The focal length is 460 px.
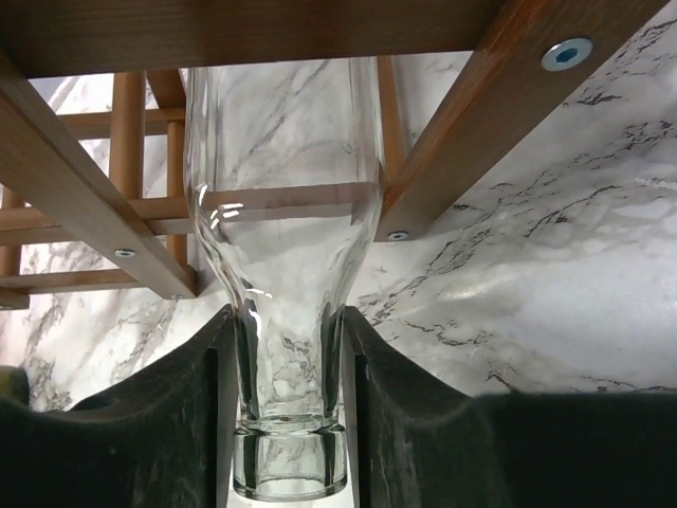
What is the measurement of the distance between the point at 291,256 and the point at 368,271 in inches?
3.72

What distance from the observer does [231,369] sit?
0.341 ft

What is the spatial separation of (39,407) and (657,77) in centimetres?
51.6

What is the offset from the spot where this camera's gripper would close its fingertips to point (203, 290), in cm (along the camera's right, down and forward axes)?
(-6.8, 0.2, 12.8)

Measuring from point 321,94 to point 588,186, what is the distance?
0.10 meters

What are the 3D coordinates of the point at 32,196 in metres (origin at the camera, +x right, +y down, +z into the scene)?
(-0.078, -0.015, 0.111)

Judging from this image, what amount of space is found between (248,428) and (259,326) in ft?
0.09

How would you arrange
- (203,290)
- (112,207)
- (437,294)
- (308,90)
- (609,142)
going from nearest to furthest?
(308,90) < (112,207) < (609,142) < (437,294) < (203,290)

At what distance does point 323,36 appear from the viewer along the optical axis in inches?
3.11

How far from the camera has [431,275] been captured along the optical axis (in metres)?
0.18

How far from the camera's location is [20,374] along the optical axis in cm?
45.1

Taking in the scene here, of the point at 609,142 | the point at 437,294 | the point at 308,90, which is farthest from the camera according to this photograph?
the point at 437,294

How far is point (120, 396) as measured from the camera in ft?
0.25

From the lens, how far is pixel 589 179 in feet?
0.50

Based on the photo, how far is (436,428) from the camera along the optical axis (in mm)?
44

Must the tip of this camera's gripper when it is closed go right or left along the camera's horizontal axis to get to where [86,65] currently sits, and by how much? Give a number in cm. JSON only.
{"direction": "left", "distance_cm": 3.0}

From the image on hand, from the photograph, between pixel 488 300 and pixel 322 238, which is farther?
pixel 488 300

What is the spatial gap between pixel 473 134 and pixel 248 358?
7.7 centimetres

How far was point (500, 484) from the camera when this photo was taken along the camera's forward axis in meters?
0.03

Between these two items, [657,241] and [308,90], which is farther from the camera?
[657,241]

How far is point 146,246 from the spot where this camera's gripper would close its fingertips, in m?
0.06

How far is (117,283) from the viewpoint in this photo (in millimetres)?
263

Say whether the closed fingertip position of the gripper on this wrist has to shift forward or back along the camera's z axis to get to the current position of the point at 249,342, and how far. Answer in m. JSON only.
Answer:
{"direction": "back", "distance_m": 0.030}

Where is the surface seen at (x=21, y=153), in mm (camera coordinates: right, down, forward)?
(-66, -21, 91)

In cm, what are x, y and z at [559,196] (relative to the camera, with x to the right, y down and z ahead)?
(7.3, -1.9, 15.7)

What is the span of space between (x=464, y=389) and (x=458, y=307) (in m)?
0.03
